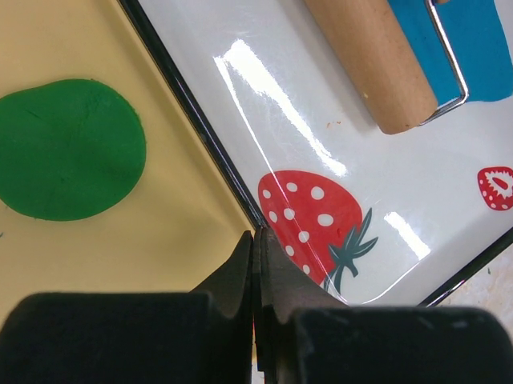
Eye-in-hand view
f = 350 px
[request] Suppose I flip the picture like a mirror. Where does the blue dough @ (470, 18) land relative to the wooden rolling pin: left or right?
[reply] Left.
[request] Facing the lens head-on, would the wooden rolling pin be off to your left or right?
[reply] Left.
[request] From the camera's view, to sweep the blue dough away from the gripper, do you sweep to the right?
[reply] Yes.
